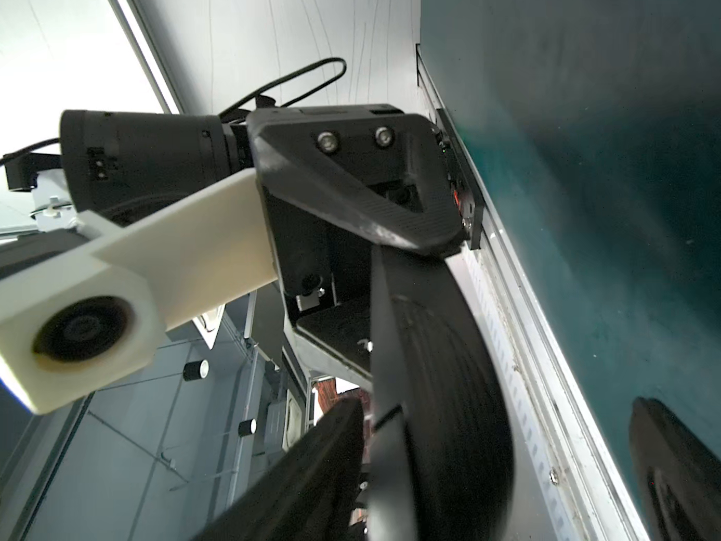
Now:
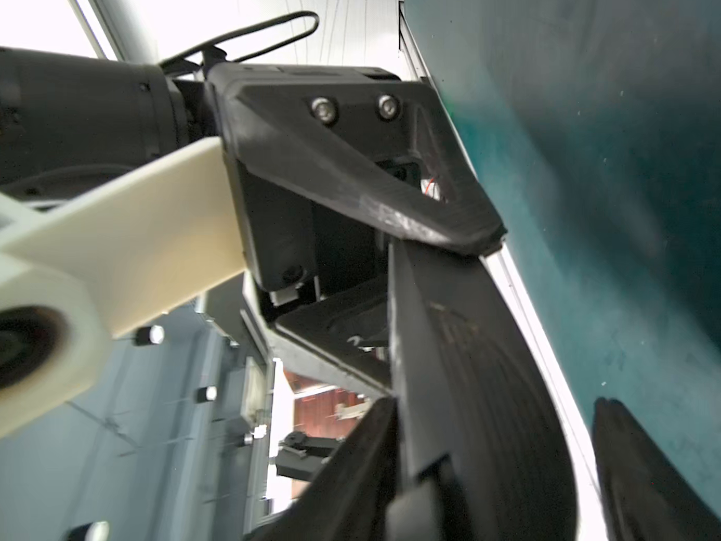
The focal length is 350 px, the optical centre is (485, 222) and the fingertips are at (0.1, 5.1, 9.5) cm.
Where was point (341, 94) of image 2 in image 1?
[344, 128]
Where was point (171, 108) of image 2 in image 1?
[226, 149]
